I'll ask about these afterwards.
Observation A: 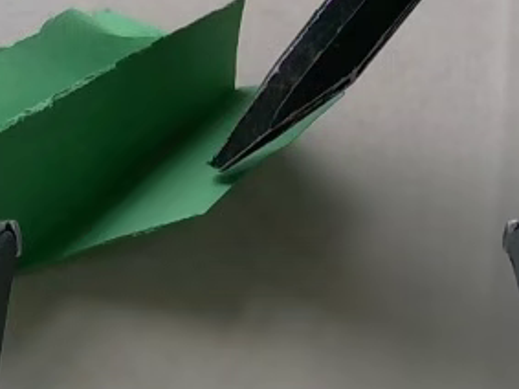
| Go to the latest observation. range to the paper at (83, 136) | 183 mm. |
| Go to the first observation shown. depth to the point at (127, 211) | 192 mm. |
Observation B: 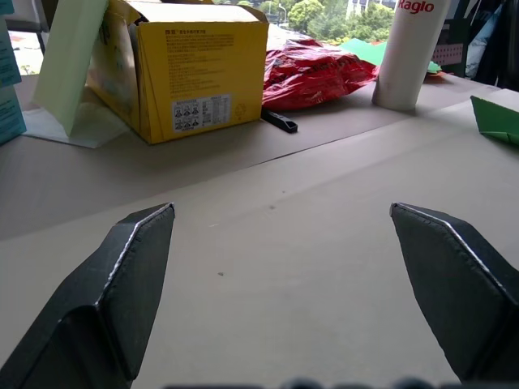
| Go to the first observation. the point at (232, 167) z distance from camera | 182 mm. |
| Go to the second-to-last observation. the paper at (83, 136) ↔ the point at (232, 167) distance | 39 mm. |
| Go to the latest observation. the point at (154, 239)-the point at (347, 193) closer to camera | The point at (154, 239). |
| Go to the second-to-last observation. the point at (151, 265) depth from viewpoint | 195 mm. |
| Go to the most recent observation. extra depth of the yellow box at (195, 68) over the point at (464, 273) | 244 mm. |
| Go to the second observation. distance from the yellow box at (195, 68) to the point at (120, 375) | 296 mm. |
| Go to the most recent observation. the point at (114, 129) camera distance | 350 mm. |
